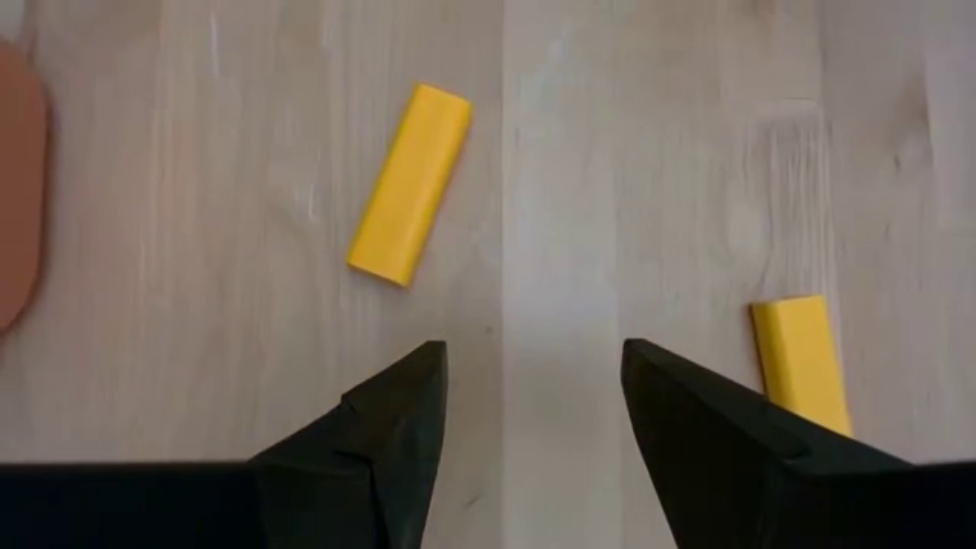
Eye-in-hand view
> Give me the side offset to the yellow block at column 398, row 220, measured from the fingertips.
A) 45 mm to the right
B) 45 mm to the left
B) 45 mm to the left
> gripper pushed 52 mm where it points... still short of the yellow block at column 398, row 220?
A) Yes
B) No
A) Yes
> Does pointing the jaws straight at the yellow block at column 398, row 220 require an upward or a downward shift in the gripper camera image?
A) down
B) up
B) up
